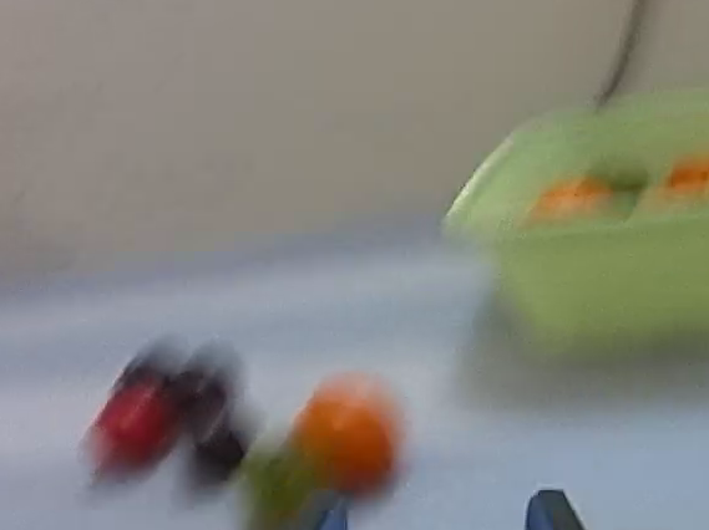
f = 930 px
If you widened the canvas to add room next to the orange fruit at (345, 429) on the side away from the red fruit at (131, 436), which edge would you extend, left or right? Right.
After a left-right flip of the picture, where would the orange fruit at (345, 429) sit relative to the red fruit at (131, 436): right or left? Left.
